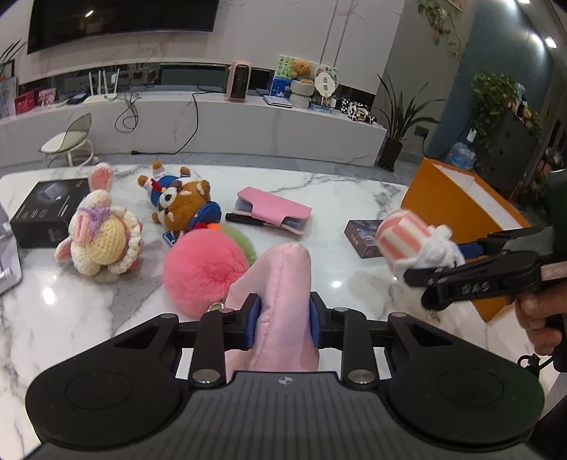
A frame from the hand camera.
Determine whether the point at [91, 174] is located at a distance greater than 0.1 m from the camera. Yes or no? Yes.
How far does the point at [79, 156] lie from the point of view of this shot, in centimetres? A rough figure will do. Roughly 113 cm.
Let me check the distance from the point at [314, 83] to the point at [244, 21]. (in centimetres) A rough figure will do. Roughly 59 cm.
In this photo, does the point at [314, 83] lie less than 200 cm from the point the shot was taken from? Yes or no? Yes.
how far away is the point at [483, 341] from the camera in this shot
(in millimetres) Roughly 292 mm.
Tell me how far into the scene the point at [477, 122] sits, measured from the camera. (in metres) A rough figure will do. Roughly 1.84 m.
